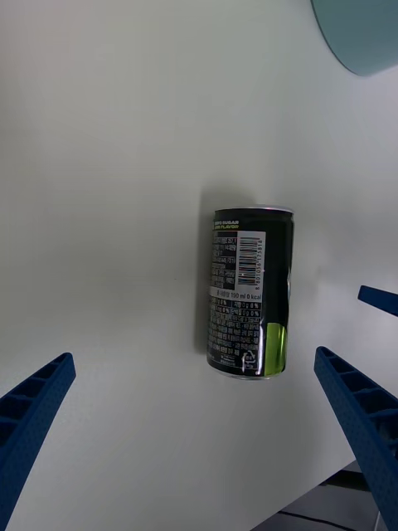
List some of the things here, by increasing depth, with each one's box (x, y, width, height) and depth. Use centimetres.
1. black soda can: [207, 205, 87, 174], 19.4 cm
2. light teal object: [312, 0, 86, 76], 26.9 cm

